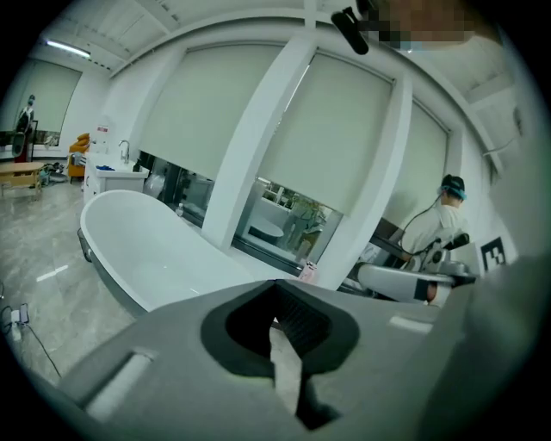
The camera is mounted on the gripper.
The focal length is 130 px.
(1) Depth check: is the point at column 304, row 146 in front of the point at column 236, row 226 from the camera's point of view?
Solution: yep
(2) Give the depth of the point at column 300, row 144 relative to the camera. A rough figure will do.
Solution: 91 cm
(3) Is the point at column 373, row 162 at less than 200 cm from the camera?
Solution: yep
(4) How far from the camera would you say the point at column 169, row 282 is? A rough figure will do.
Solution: 83 cm
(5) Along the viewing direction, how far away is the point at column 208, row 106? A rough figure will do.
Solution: 93 cm
